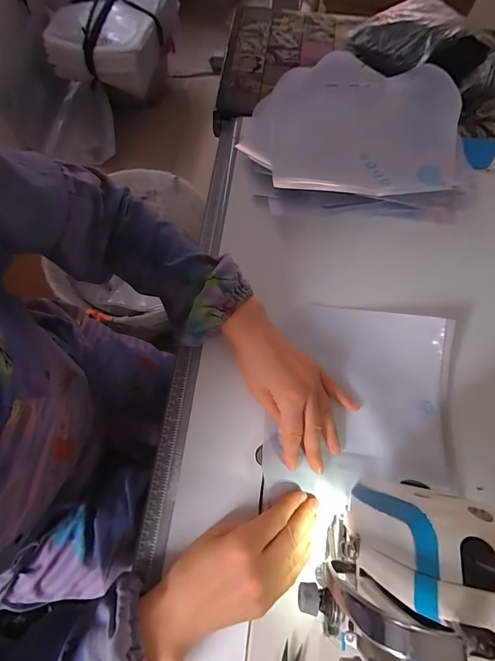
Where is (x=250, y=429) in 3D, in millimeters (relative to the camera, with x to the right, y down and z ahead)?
(3, 113, 383)

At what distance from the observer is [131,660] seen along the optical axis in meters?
0.260

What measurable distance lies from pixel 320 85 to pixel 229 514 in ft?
2.089

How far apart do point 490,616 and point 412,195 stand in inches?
18.34

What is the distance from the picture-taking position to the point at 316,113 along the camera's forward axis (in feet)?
1.837

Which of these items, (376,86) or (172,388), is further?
(376,86)

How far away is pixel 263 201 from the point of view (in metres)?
0.486

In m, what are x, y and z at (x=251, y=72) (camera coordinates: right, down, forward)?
(0.005, -0.441, 0.573)

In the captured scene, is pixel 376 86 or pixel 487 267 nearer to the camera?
pixel 487 267

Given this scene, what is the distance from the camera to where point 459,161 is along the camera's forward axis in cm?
52.0

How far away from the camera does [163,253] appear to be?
367 millimetres

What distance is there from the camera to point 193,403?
15.39 inches

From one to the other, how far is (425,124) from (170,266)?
18.52 inches

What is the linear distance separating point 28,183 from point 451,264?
0.500 meters

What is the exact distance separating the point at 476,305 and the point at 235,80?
519mm

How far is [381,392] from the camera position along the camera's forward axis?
0.417m

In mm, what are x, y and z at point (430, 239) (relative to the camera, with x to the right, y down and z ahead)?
(249, -124, 477)

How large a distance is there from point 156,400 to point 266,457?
223 millimetres

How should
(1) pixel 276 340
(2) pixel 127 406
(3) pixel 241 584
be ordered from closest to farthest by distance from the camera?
1. (3) pixel 241 584
2. (1) pixel 276 340
3. (2) pixel 127 406

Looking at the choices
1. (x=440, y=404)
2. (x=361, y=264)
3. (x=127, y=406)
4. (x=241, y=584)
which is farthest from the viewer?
(x=127, y=406)

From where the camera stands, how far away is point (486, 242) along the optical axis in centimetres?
49.2

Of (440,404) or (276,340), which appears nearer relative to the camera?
(276,340)

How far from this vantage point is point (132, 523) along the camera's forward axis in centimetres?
45.9
